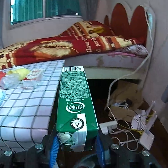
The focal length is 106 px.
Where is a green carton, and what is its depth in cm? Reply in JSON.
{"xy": [75, 104], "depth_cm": 11.0}
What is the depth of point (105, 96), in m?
1.046
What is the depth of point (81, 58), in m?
0.684
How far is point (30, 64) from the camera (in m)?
0.610
